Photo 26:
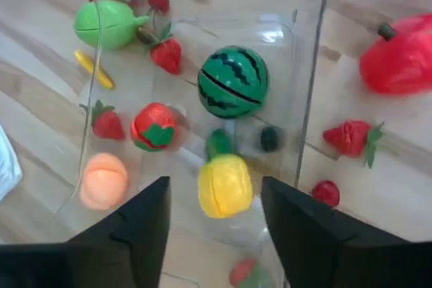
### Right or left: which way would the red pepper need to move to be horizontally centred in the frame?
left

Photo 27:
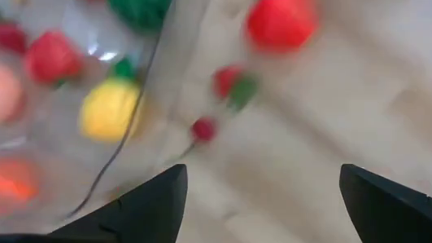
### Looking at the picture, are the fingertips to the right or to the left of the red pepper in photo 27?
right

